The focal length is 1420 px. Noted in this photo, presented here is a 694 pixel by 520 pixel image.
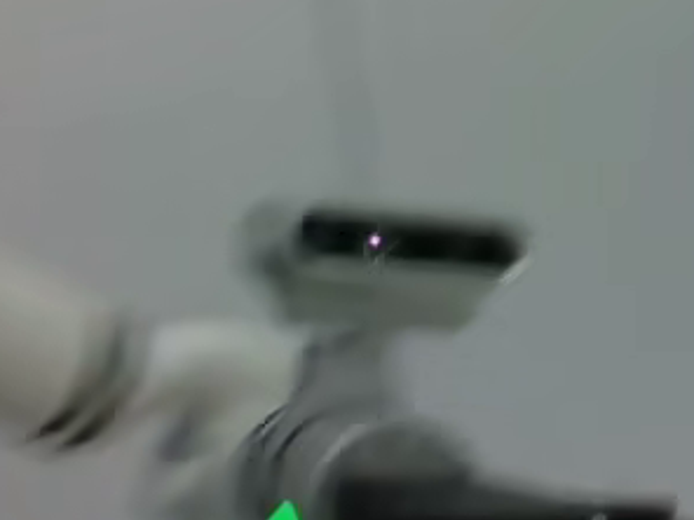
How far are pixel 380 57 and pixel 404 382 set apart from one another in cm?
19.3

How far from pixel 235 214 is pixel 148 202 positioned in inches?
1.91

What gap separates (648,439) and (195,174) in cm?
31.2

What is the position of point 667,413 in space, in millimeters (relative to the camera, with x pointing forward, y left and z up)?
(852, -194, -94)

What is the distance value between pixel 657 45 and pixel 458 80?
0.127 metres

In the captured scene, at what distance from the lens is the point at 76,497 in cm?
82.0

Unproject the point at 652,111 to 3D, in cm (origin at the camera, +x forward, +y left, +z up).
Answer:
(84.9, -18.6, 9.1)

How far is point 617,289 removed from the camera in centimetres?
84.9

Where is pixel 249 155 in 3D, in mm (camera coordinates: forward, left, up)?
(827, 56, 60)

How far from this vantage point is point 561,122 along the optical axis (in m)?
0.844

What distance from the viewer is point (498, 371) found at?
33.23 inches

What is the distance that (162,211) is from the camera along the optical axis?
82.4 cm

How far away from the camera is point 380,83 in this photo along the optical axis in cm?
83.3

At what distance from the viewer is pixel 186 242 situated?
0.826m

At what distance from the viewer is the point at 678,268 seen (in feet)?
2.795

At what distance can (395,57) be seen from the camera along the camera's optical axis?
83.3 centimetres
